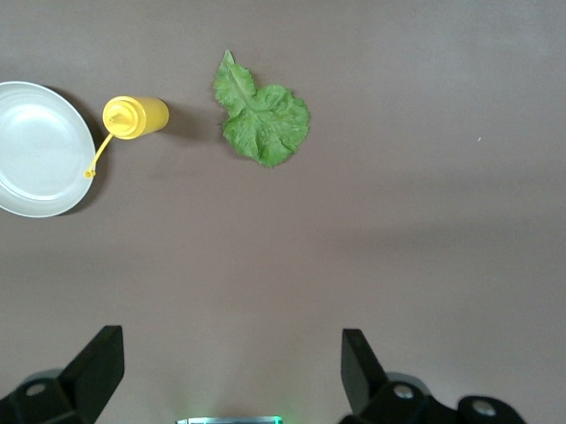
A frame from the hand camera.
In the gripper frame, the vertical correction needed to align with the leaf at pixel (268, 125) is 4.9 inches up.
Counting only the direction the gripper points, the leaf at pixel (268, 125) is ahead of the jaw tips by 15.4 inches.
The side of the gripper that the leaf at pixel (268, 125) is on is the right.
